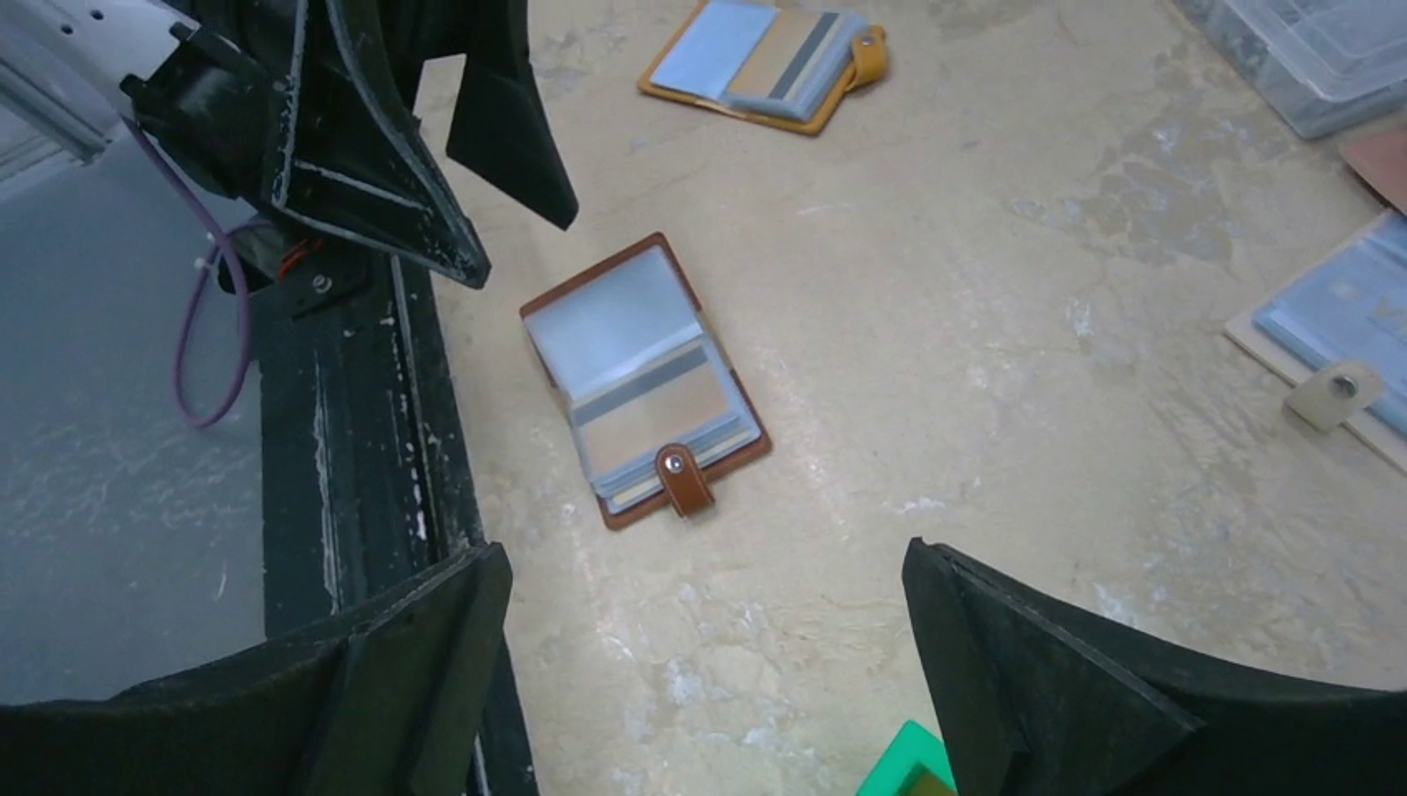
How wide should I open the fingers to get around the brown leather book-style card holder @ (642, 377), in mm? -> 101 millimetres
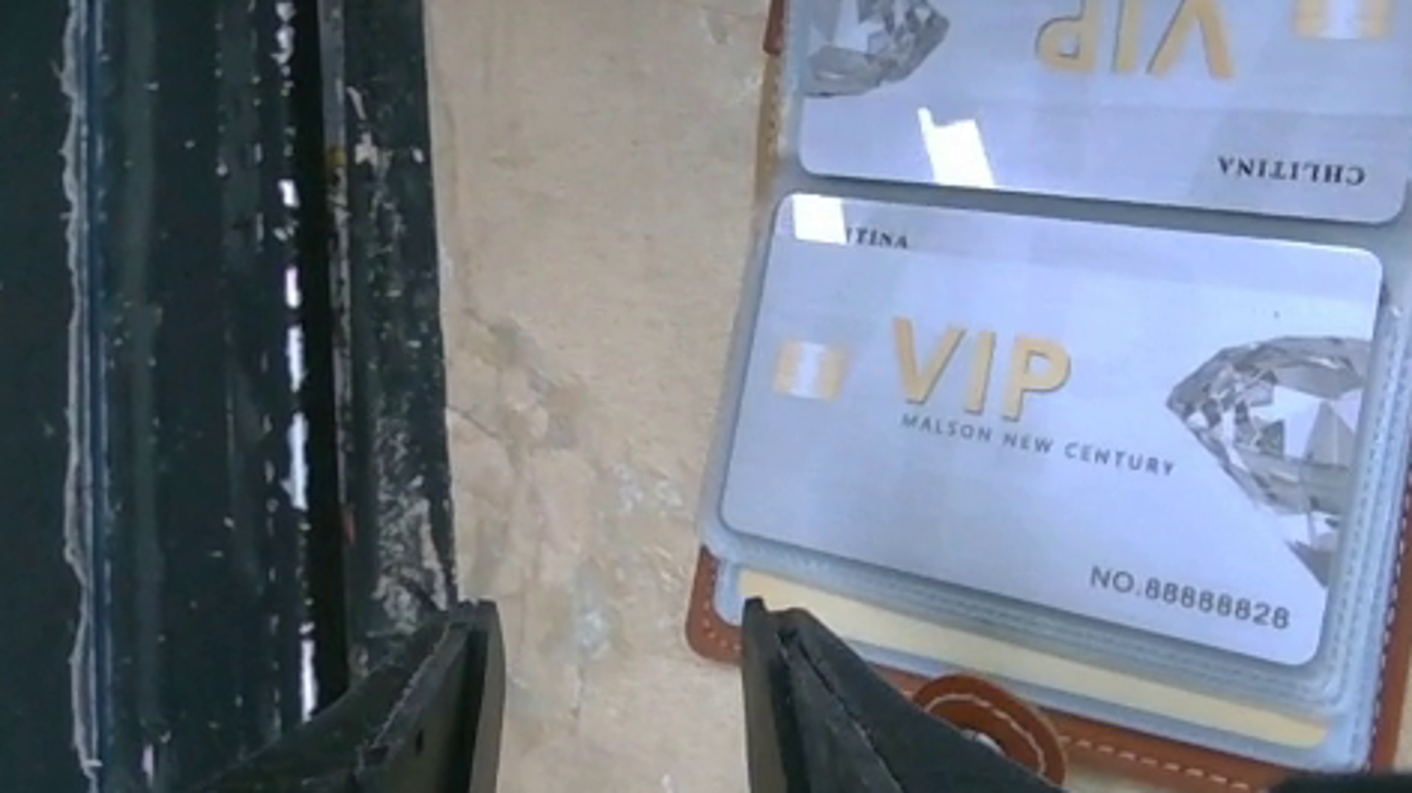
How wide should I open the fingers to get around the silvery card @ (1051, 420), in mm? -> 54 millimetres
